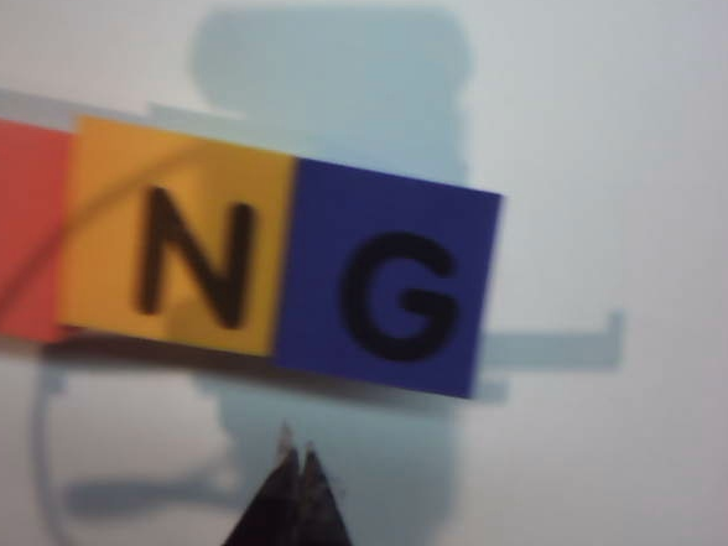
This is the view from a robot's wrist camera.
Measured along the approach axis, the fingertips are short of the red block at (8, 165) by 6.8 centimeters.
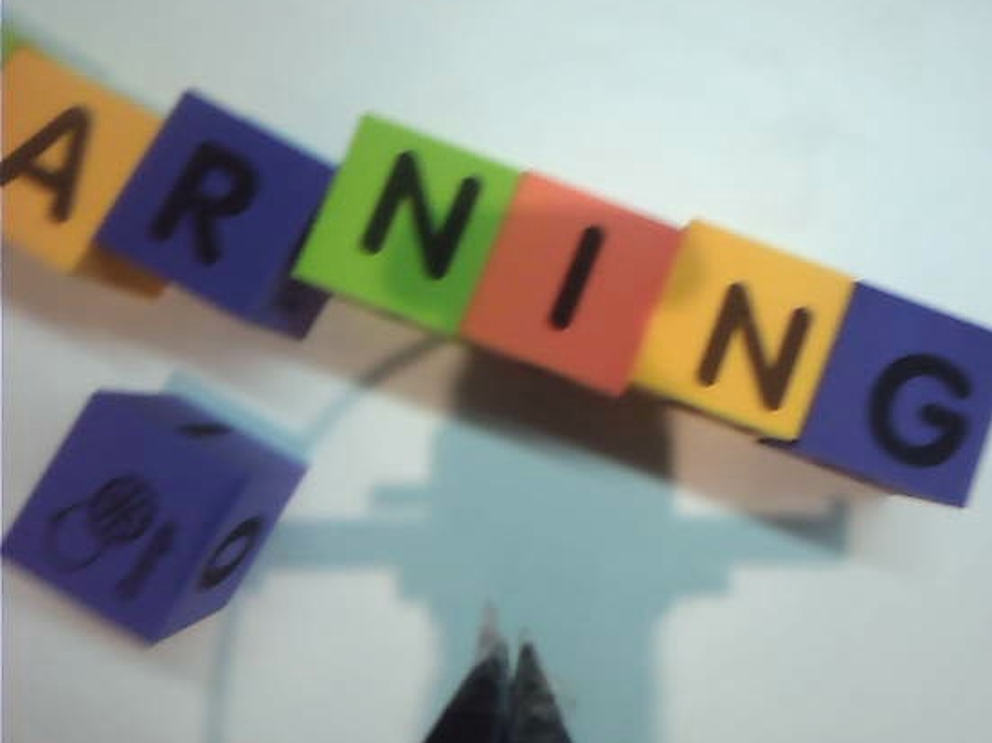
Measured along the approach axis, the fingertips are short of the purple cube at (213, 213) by 15.9 centimeters.
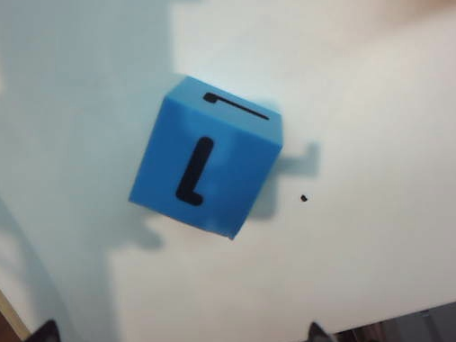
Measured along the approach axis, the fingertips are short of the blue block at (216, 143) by 7.6 centimeters.
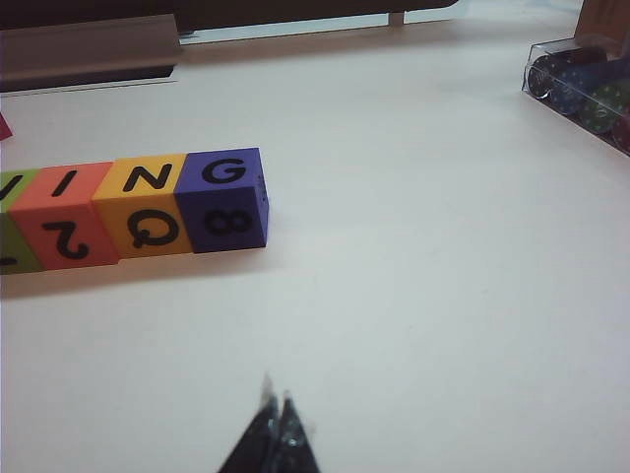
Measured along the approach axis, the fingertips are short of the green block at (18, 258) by 18.8 centimeters.
